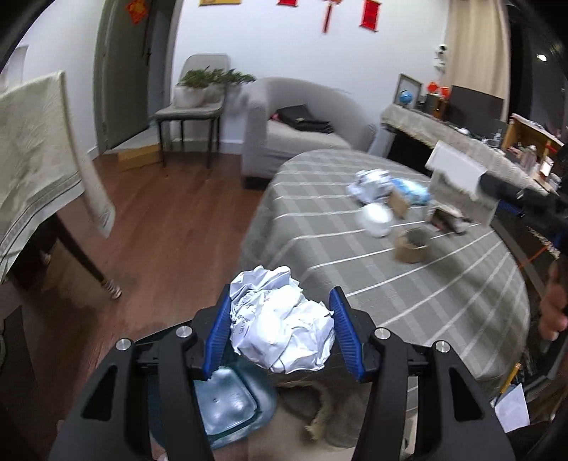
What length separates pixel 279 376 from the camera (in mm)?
270

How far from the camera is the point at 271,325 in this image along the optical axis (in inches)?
3.62

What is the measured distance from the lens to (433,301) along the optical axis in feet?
0.508

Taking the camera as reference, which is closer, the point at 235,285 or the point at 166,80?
the point at 235,285

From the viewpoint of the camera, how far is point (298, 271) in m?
0.180

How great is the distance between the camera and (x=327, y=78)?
131.6 cm

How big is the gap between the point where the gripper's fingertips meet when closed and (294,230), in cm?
7.8

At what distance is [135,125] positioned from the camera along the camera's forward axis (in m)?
1.907

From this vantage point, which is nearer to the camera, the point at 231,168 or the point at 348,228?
the point at 348,228

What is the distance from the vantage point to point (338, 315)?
9.9cm

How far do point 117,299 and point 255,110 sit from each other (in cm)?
99.8

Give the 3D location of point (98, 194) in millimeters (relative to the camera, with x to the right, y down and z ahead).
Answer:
(-436, -97, 375)

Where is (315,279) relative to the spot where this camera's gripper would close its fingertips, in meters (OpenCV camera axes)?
(0.026, 0.000, 0.035)

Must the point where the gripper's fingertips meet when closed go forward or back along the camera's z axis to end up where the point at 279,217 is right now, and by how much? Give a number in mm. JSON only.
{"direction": "forward", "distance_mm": 79}

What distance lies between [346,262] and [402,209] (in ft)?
0.442

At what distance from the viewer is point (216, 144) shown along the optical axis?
156.6 cm

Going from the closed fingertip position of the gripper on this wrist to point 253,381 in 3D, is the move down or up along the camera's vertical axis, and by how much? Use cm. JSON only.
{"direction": "down", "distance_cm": 35.3}

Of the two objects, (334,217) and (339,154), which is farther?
(339,154)

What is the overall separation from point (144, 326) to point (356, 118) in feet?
4.601

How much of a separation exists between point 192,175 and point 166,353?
4.690 ft

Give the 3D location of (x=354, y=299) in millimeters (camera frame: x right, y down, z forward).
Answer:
(53, 47, 149)

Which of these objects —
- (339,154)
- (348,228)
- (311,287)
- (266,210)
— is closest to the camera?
(311,287)

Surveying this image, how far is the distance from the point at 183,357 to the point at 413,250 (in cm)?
20.2

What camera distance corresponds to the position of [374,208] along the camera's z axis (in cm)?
22.0

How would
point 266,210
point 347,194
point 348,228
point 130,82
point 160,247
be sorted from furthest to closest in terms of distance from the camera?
point 130,82 → point 160,247 → point 266,210 → point 347,194 → point 348,228

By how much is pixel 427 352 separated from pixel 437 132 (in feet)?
4.629

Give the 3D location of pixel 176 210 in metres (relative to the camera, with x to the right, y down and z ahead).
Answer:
(-0.536, -0.123, 1.016)
